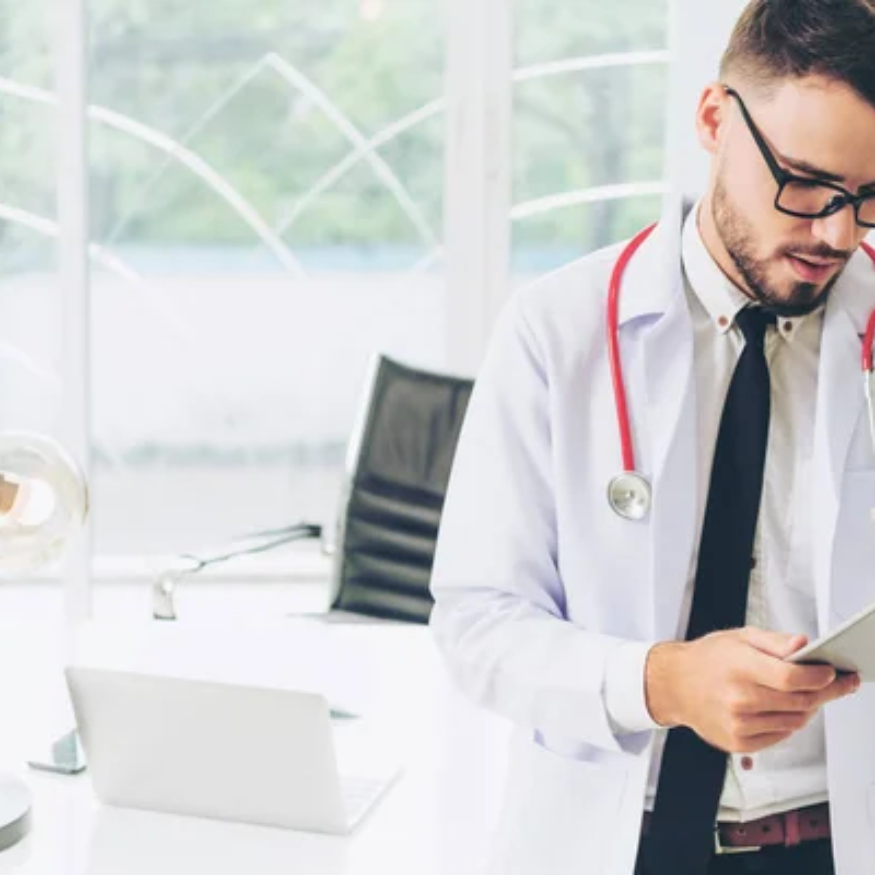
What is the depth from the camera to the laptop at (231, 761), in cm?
158.0
